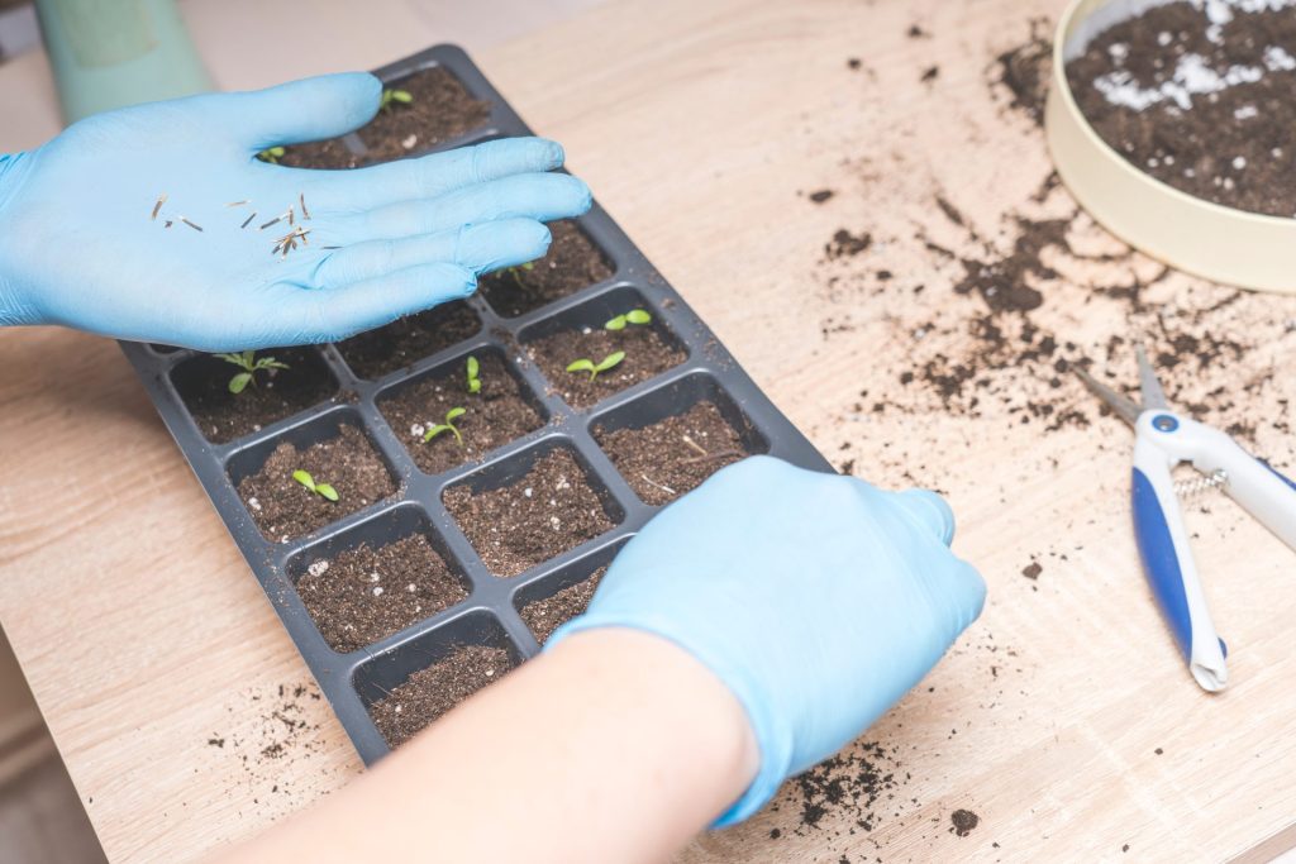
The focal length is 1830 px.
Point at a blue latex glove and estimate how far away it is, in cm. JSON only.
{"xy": [797, 600], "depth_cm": 57.6}
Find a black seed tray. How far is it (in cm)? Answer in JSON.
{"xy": [495, 471], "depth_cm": 68.5}
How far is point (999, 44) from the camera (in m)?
0.857
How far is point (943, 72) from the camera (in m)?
0.845
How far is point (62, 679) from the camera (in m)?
0.673
